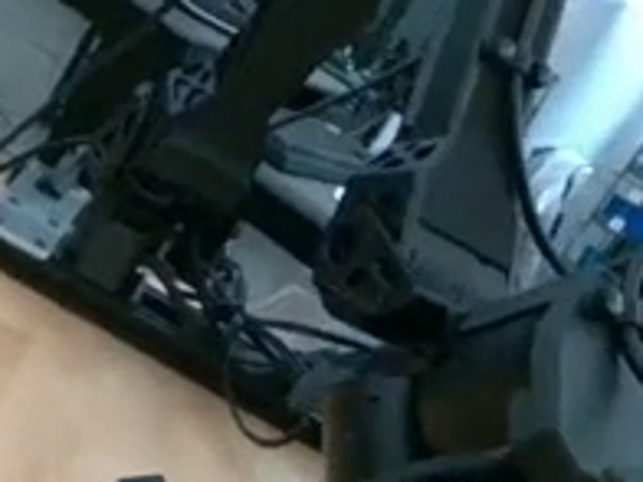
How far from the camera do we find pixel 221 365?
0.69 metres

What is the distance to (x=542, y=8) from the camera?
44.5cm

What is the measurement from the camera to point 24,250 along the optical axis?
66.4cm

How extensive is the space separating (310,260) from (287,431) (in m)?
0.46

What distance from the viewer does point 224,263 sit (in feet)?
2.45

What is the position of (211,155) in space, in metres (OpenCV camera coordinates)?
(-0.068, -0.051, 0.652)

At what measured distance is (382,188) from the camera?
1.348ft

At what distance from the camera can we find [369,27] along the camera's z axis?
60.8 centimetres

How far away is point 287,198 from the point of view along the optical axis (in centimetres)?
113.0

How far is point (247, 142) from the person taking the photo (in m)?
0.64

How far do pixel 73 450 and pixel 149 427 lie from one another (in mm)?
77

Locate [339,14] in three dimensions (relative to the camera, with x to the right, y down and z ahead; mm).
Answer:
(9, -122, 587)

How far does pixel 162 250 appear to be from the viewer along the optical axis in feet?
2.34

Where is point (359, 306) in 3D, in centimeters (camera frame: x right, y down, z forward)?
(1.3, 2.5, 39.3)
